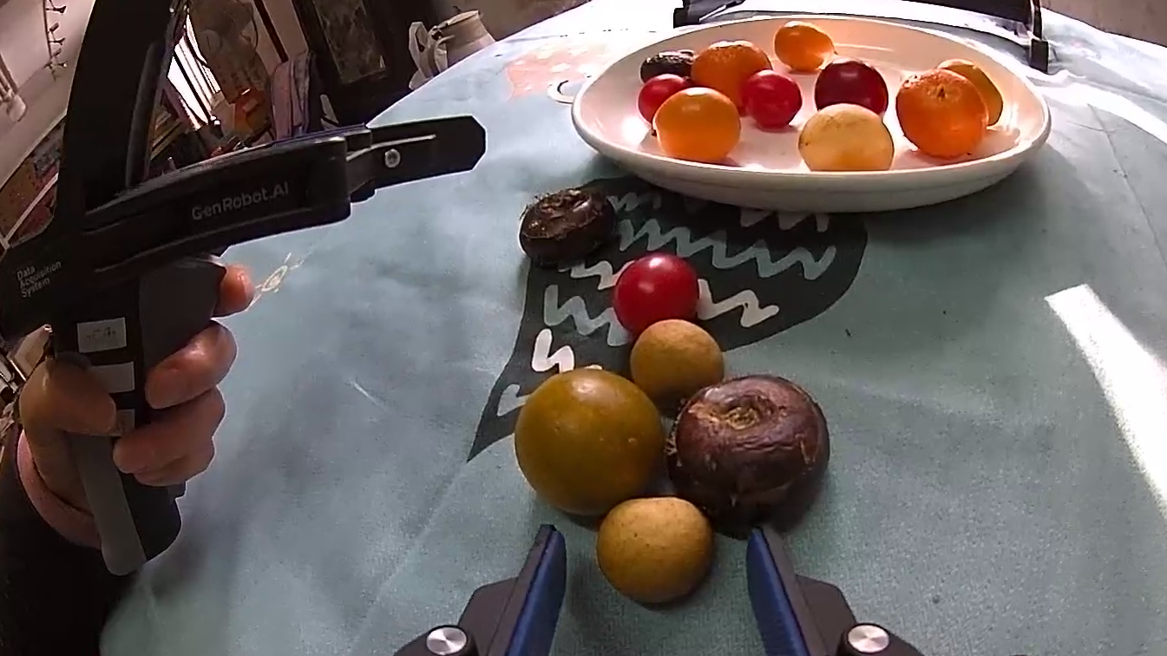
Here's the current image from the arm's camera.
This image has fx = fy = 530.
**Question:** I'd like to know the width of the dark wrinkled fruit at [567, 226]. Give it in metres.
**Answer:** About 0.042 metres

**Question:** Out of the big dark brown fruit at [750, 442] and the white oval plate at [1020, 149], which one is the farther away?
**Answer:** The white oval plate

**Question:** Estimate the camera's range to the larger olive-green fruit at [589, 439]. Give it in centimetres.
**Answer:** About 12.5 centimetres

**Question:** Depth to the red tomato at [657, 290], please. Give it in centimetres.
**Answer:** About 16.8 centimetres

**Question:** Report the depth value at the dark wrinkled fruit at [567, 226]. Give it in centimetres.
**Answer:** About 21.0 centimetres

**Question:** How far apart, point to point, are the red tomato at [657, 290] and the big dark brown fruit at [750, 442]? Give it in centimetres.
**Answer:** About 6.7 centimetres

